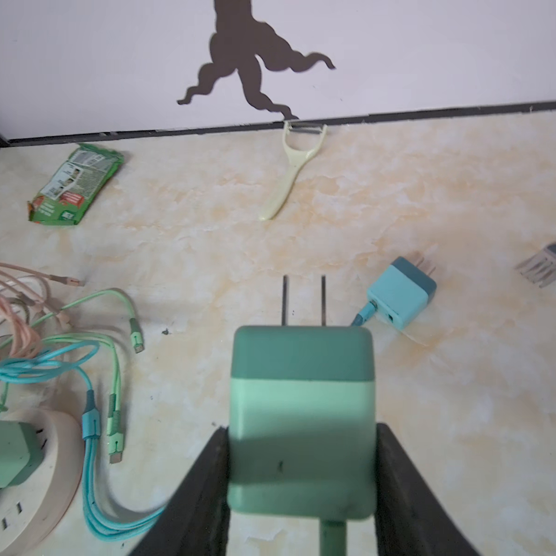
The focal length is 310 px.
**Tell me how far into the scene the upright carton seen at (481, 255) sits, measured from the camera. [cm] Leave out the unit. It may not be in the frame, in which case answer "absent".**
absent

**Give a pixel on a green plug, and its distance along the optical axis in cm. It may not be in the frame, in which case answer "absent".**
(302, 385), 8.4 cm

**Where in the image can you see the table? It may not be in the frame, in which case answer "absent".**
(543, 409)

